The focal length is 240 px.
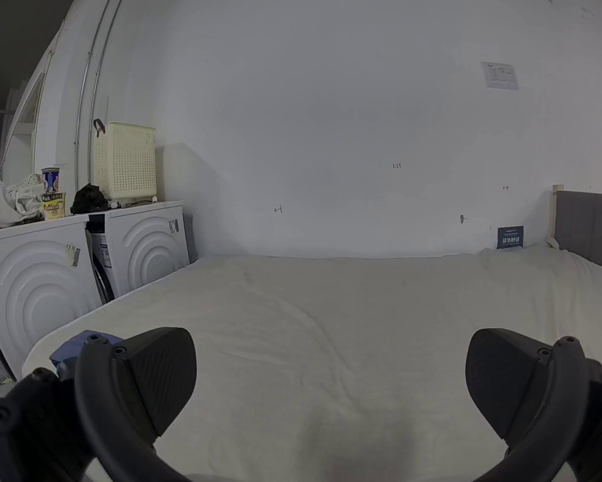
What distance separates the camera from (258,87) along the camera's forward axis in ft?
3.982

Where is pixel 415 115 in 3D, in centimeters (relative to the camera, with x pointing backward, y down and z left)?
(-101.2, -62.2, -56.9)

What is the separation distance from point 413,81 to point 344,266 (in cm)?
100.7

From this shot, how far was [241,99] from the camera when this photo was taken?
1.260 m

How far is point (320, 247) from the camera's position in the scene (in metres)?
1.305

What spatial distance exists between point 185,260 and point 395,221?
1234 mm

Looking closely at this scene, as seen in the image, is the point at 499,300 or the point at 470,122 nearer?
the point at 499,300

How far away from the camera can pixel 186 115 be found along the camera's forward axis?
4.588 feet

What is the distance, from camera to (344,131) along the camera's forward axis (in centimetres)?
113.8

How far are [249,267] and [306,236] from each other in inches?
14.41

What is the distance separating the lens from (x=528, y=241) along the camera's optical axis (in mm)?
949

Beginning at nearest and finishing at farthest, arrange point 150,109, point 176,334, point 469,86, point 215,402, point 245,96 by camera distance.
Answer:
point 176,334 → point 215,402 → point 469,86 → point 245,96 → point 150,109

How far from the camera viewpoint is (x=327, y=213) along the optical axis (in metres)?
1.255

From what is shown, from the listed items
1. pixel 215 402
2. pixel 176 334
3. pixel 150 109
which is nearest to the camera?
pixel 176 334

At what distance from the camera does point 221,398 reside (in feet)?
1.290

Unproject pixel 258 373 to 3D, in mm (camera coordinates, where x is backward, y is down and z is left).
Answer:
(-463, 278, 92)

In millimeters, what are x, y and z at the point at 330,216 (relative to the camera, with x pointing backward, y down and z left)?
(-1253, -128, -152)

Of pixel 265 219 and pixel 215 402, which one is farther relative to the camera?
pixel 265 219

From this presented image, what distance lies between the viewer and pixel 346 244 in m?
1.260

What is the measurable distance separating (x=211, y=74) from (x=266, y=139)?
2.178ft

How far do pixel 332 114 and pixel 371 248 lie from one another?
731mm

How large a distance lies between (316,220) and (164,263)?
2.885 feet

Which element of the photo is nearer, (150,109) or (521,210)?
(521,210)
